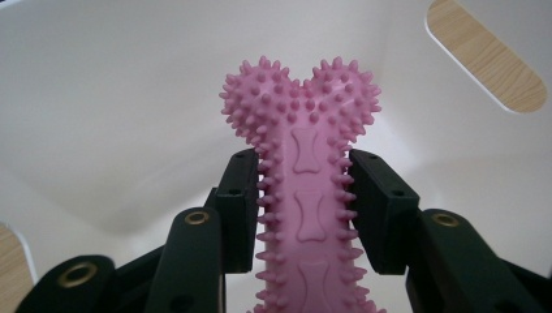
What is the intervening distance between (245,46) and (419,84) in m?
0.13

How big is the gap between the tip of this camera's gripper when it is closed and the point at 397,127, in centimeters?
16.3

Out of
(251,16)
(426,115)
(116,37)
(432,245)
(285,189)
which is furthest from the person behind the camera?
(426,115)

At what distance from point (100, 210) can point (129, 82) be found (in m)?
0.10

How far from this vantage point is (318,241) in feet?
0.26

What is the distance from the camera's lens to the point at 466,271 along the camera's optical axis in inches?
2.08

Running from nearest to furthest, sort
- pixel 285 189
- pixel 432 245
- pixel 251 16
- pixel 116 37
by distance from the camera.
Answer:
1. pixel 432 245
2. pixel 285 189
3. pixel 116 37
4. pixel 251 16

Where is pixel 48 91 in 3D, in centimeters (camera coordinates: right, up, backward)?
(-10.7, 3.0, -13.1)

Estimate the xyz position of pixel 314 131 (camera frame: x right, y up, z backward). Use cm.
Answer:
(1.2, 0.8, -9.2)

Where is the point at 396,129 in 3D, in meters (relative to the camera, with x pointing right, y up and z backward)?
(0.104, 0.023, -0.243)

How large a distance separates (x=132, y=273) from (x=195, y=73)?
0.14 metres

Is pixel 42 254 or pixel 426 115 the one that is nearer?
pixel 42 254

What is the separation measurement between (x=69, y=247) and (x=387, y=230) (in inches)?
6.66

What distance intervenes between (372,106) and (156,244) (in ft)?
0.61

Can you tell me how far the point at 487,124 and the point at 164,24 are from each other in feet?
0.64

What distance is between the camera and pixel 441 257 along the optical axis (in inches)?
2.24

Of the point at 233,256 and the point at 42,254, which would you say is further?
the point at 42,254

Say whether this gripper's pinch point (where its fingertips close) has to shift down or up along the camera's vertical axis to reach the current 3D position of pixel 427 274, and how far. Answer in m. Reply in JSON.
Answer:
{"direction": "down", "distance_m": 0.020}

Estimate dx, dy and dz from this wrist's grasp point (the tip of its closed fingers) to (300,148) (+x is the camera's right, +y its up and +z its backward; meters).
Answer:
(-0.002, 0.010, 0.024)

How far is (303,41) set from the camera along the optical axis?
20.7cm

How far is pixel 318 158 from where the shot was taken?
9.0 cm

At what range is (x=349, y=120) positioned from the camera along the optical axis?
0.320 ft

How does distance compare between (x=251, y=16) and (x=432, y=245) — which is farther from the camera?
(x=251, y=16)

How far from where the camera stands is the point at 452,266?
0.178 ft

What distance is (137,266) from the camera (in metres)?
0.06

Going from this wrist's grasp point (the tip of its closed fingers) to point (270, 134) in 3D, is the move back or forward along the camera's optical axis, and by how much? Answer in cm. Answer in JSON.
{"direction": "back", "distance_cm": 2.0}

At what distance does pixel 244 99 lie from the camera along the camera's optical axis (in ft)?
0.31
